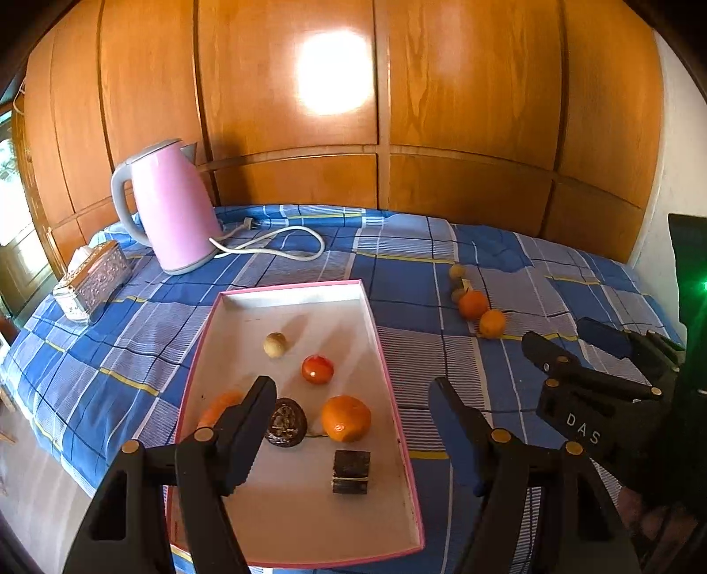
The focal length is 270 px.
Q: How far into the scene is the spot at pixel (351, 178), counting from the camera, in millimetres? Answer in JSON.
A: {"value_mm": 506}
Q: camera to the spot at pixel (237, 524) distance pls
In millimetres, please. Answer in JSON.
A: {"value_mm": 149}
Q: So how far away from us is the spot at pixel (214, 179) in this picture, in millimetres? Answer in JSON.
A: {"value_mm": 521}
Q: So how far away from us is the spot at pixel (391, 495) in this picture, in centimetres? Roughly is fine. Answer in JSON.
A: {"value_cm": 17}
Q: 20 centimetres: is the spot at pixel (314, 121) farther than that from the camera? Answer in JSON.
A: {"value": true}
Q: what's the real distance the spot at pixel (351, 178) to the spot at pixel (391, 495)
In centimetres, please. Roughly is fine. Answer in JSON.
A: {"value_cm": 53}
